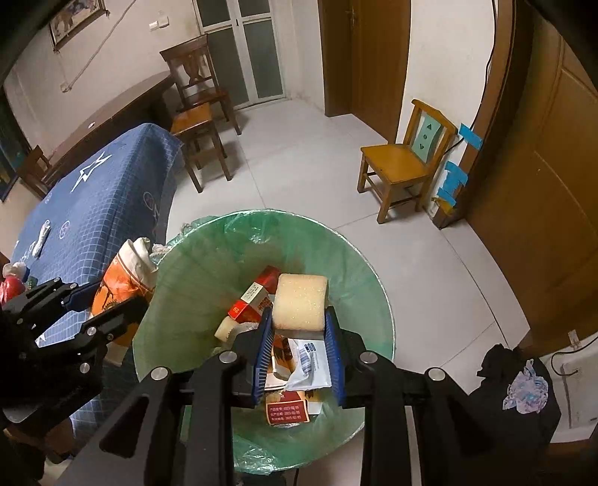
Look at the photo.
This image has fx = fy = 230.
Relative to the sponge at (299,303), where is the green bag at (212,264) along the camera's left/right, up/down and forward/back axes? (in millimetres)
left by 100 mm, then up by 13 mm, then forward by 138 mm
The sponge wider than 40 mm? Reply YES or NO.
NO
